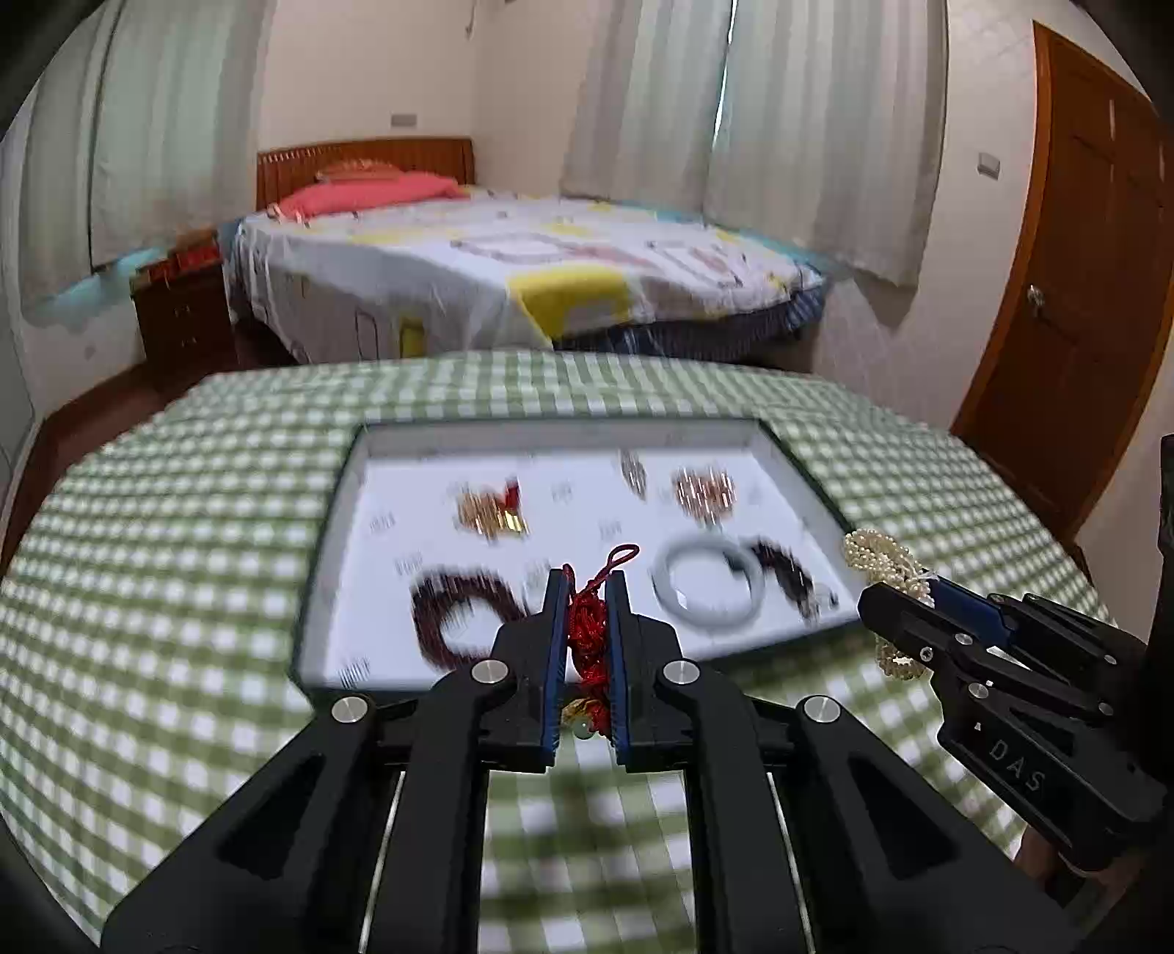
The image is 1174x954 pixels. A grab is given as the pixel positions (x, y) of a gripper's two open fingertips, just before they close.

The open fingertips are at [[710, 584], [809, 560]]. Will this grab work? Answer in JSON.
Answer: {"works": true}

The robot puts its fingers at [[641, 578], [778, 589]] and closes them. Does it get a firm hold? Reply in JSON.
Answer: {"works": false, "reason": "slips"}

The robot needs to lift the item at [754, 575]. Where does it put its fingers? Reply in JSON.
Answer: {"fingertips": [[690, 531], [737, 640]]}

